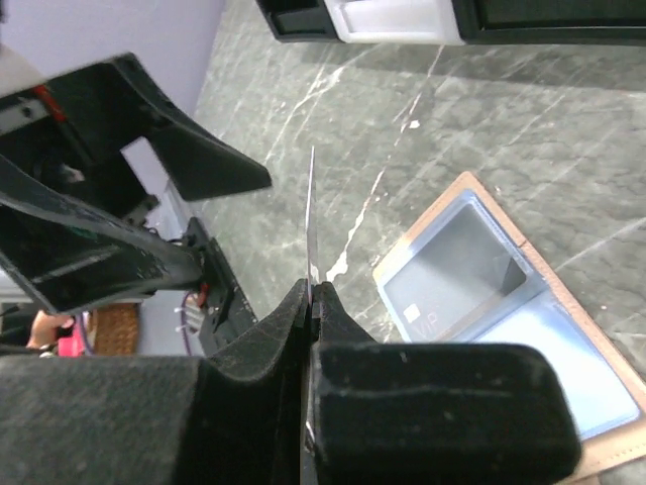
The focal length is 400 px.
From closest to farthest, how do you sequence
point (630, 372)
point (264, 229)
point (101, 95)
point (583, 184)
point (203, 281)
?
point (630, 372) → point (583, 184) → point (101, 95) → point (264, 229) → point (203, 281)

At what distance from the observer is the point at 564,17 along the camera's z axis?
17.7 cm

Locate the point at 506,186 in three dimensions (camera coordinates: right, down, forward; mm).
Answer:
(99, -30, 223)

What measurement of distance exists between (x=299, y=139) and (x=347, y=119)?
7.7 centimetres

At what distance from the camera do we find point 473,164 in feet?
0.791

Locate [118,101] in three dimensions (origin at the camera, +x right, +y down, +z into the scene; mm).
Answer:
(-119, -77, 221)

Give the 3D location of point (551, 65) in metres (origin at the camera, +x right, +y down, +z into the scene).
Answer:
(0.118, -0.093, 0.209)

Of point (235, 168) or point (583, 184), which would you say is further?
point (235, 168)

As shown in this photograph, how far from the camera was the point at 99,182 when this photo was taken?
0.718 feet

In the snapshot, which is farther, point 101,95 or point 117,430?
point 101,95

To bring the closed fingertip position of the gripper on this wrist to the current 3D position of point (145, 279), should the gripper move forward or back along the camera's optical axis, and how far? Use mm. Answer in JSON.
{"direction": "forward", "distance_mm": 41}

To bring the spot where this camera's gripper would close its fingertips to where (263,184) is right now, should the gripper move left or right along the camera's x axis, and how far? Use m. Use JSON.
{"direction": "left", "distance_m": 0.039}

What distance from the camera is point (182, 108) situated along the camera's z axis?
2.288ft

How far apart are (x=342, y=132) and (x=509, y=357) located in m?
0.331

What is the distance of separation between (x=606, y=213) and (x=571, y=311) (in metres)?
0.048

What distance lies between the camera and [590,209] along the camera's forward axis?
0.615 ft

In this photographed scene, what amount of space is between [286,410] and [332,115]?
13.34 inches

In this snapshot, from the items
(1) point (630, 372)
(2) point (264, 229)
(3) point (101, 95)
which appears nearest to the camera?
(1) point (630, 372)

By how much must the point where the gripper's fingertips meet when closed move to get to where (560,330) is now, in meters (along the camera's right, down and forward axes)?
(0.114, 0.027, 0.040)

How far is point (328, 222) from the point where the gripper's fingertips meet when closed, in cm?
20.4

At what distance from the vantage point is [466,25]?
21.1 cm

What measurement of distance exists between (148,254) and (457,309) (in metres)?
0.167

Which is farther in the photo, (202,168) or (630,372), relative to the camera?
(202,168)

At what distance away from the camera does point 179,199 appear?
71.8 cm

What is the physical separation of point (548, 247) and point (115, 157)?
24.6cm

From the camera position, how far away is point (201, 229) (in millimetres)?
598

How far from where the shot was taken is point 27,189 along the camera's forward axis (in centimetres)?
16.9
